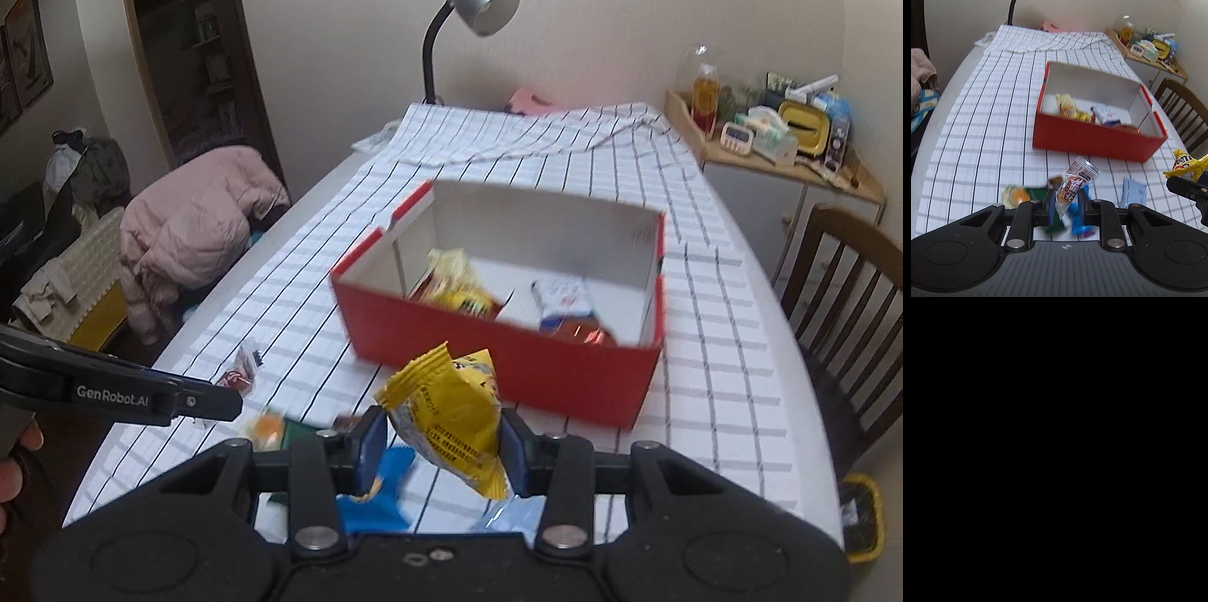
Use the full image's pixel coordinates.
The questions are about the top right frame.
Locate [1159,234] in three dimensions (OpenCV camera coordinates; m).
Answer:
(0.043, 0.037, 0.058)

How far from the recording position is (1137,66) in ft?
2.811

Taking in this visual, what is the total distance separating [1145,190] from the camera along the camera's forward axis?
33.9 centimetres

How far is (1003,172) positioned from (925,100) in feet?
2.828

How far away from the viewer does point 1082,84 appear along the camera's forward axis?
1.501ft

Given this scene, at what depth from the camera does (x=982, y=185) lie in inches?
11.63

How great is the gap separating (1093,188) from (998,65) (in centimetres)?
53.3

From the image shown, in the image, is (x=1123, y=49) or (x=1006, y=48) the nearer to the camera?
(x=1006, y=48)

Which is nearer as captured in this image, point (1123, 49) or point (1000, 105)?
point (1000, 105)

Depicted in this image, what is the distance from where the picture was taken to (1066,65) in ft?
1.354

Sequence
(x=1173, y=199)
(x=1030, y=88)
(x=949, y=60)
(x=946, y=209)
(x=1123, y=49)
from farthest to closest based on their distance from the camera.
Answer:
(x=949, y=60) > (x=1123, y=49) > (x=1030, y=88) > (x=1173, y=199) > (x=946, y=209)

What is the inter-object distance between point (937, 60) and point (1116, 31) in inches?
49.77

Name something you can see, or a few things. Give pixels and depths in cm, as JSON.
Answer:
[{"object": "pale blue packet", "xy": [1134, 193], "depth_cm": 32.4}, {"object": "red box", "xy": [1098, 141], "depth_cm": 33.2}, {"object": "checked cloth", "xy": [981, 118], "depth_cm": 39.1}]

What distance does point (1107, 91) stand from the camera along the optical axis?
47.1cm

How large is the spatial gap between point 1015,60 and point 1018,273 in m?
0.687

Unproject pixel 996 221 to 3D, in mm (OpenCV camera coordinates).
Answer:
(-33, 37, 78)

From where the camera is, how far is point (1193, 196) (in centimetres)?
12.3

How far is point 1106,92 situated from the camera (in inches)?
18.67
